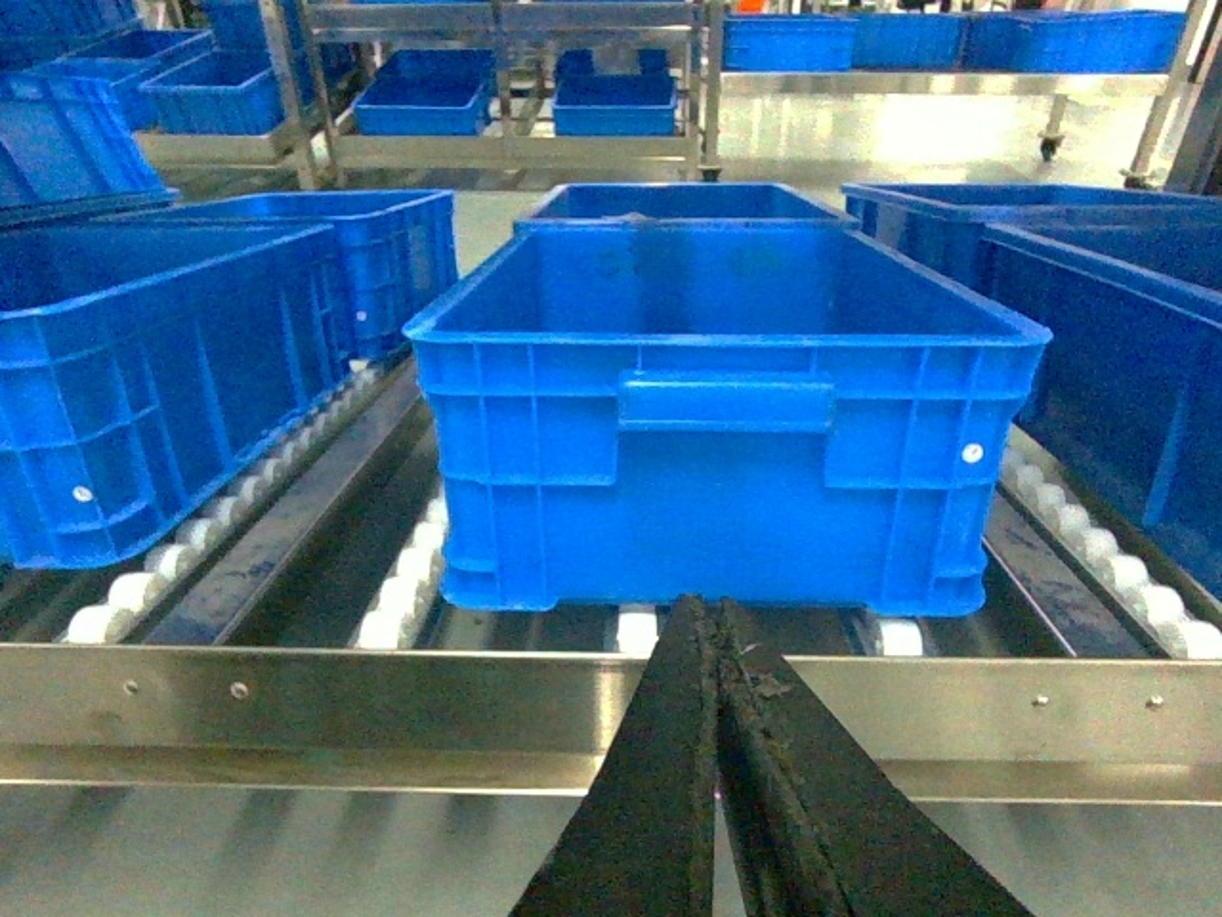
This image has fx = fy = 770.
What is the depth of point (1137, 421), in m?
0.55
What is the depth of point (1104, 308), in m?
0.58
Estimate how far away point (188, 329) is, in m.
0.54
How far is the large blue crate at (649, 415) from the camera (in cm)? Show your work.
Physical size ~ 29.1 cm
Edge pixels: (435, 413), (1009, 421)
Size in pixels = sqrt((1009 - 435)**2 + (421 - 413)**2) = 574 px
Distance = focal length * physical size / size in pixels = 770 * 29.1 / 574 = 39.0 cm
